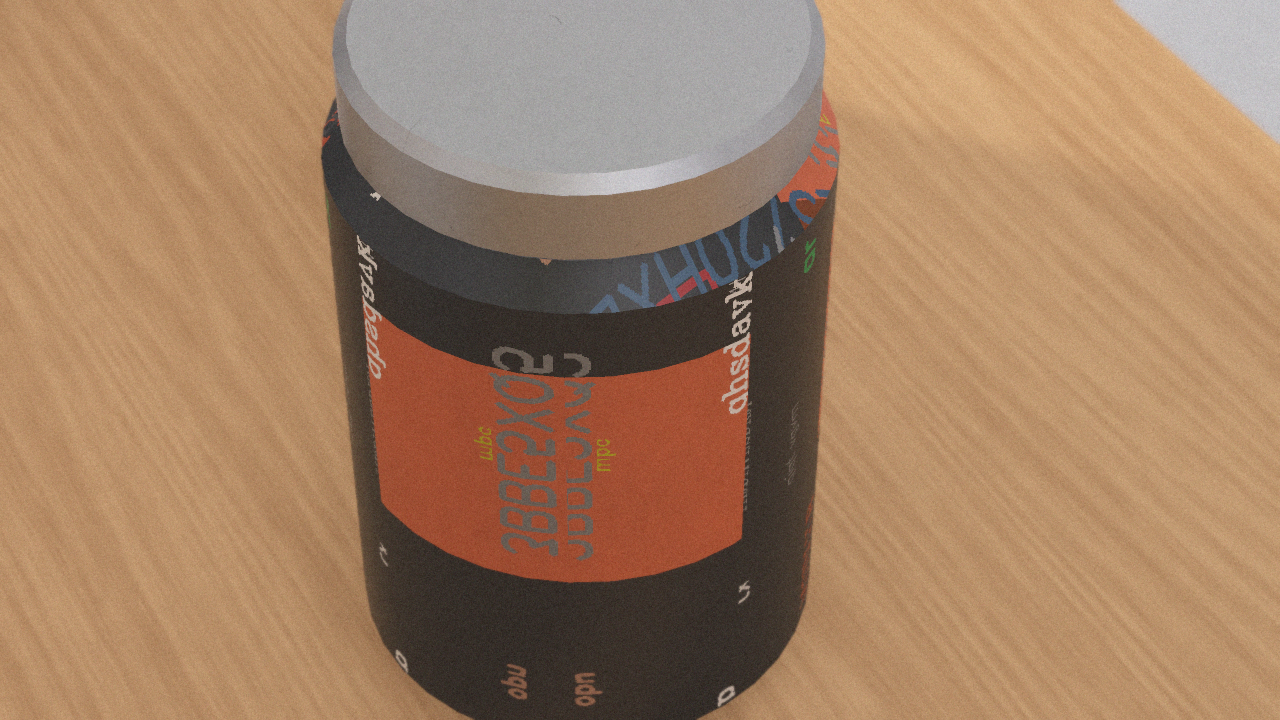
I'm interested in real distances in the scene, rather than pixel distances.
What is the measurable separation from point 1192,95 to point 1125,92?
0.044ft

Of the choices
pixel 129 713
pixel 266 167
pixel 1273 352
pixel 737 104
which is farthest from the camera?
pixel 266 167

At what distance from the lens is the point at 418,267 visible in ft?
1.17

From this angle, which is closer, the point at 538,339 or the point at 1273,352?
the point at 538,339

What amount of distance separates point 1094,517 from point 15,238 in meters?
0.21

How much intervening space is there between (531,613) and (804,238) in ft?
0.24

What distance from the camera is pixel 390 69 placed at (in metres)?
0.36

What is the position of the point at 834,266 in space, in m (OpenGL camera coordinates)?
(0.037, 0.018, -0.504)

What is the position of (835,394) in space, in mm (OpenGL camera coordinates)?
(35, -6, -480)

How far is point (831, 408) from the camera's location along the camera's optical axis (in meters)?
0.48

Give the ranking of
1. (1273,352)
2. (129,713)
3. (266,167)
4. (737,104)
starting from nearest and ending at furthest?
(737,104)
(129,713)
(1273,352)
(266,167)

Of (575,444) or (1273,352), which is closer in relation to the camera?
(575,444)

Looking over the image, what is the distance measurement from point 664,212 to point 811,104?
1.10 inches

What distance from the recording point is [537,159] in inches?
13.53

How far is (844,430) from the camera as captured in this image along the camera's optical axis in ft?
1.55

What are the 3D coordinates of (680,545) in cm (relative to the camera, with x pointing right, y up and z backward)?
(0.6, -2.7, -38.8)

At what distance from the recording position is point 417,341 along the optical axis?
14.40 inches

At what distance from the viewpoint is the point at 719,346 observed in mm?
364

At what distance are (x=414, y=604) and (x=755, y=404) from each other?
0.222 feet

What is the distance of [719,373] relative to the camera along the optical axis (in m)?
0.37

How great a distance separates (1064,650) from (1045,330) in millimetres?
77

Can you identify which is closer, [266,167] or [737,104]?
[737,104]

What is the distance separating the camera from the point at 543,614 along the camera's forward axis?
395 millimetres
